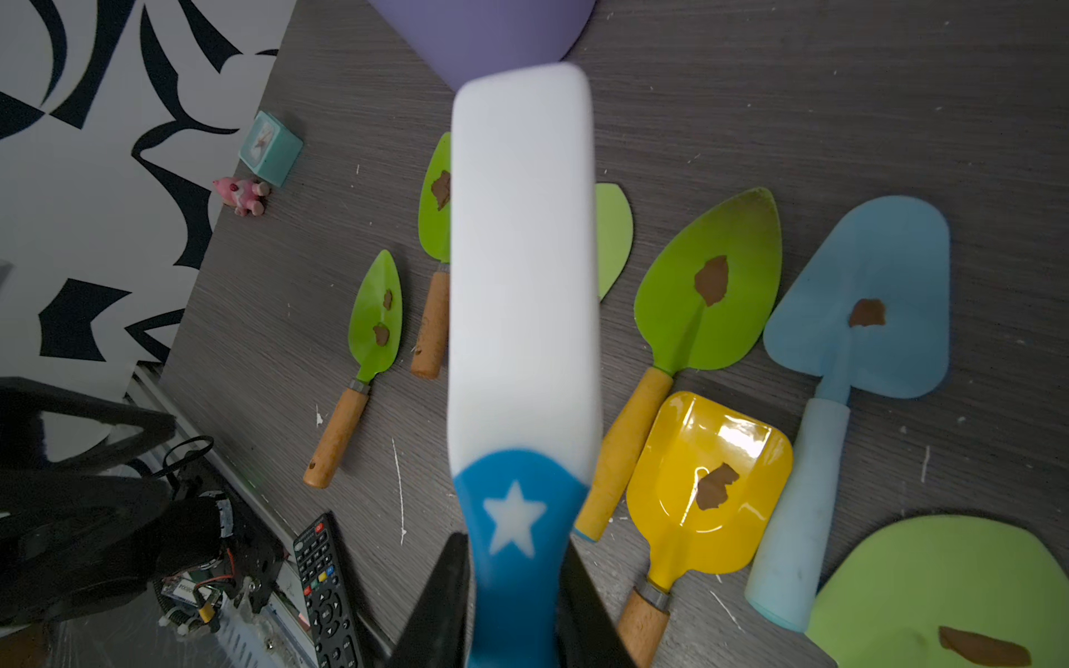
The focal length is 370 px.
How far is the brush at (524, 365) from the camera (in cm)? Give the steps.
Actual span ≈ 3.1 cm
Endpoints: (449, 365), (599, 365)
Span in pixels = 599 - 449 = 150 px
Distance = focal length × actual span / span in pixels = 370 × 3.1 / 150 = 7.6 cm
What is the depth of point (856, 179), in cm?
20.7
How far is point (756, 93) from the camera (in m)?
0.236
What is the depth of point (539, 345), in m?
0.076
